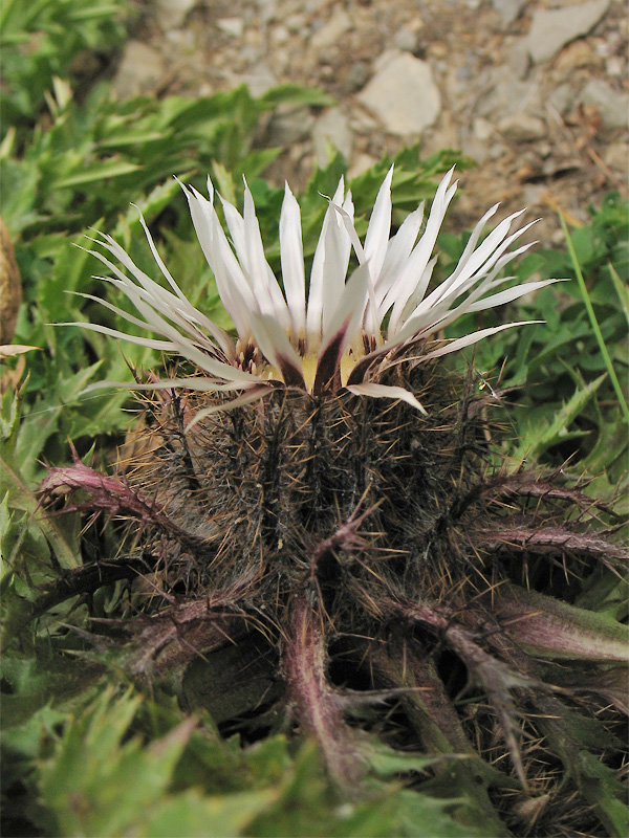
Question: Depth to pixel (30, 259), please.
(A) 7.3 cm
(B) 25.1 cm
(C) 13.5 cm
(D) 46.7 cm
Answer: B

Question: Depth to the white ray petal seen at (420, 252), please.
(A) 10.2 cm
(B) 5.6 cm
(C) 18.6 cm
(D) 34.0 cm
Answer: C

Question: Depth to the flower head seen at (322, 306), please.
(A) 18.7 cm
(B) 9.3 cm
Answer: A

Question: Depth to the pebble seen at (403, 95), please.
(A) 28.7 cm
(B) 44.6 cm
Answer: A

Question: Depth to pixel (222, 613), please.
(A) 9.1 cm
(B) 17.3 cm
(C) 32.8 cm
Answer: B

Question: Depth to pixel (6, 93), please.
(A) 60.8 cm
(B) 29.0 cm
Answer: B

